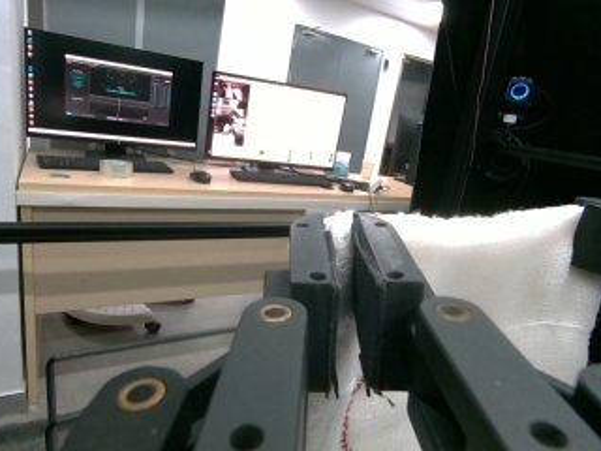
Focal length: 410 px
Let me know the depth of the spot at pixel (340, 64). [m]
4.786 metres.
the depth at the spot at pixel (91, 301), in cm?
131.0 centimetres.
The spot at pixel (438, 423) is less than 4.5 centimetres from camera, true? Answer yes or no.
No.
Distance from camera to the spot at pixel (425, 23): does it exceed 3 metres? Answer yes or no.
Yes.
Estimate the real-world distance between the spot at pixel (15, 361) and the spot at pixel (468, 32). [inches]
69.5 inches.
